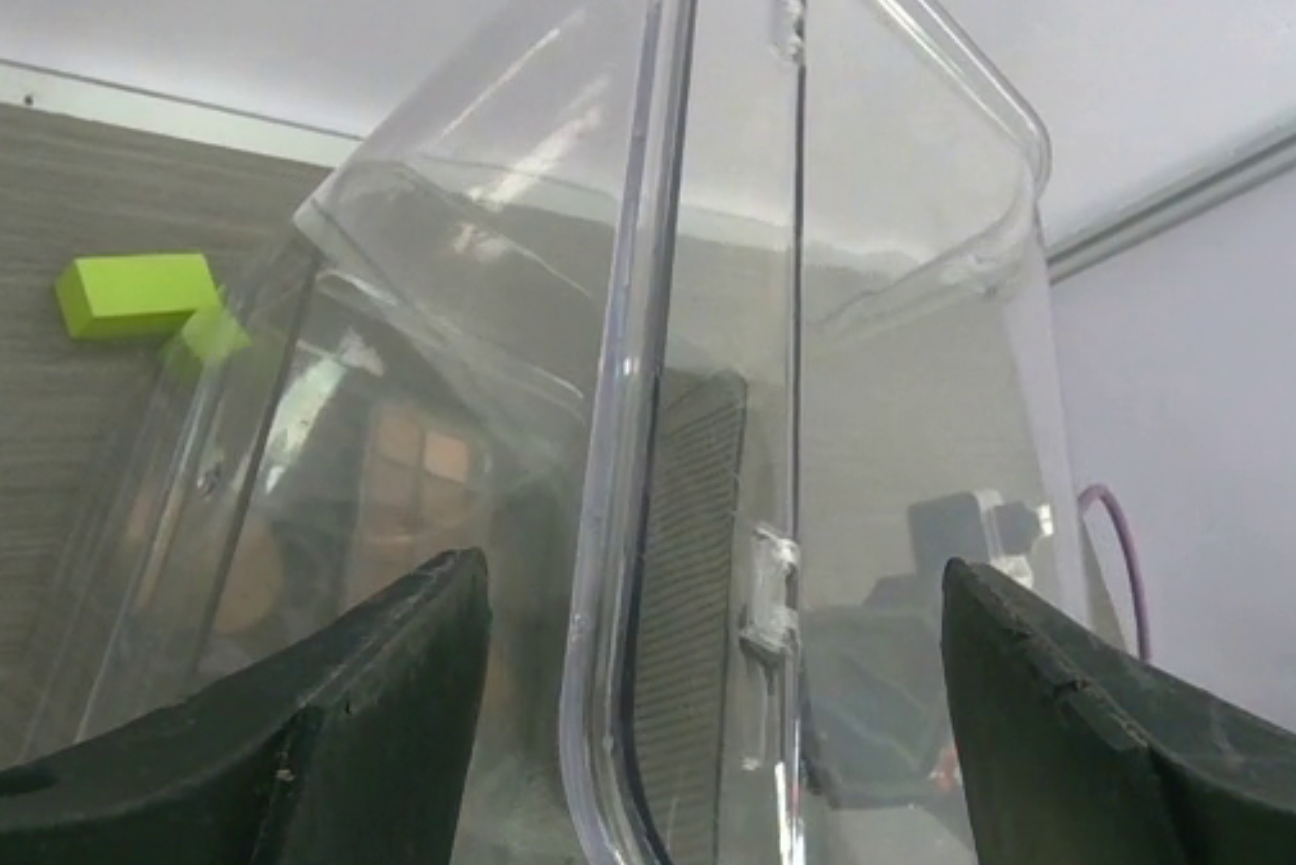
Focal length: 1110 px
Side to side, the width of the green brick seen at [127, 299] is about 32 mm.
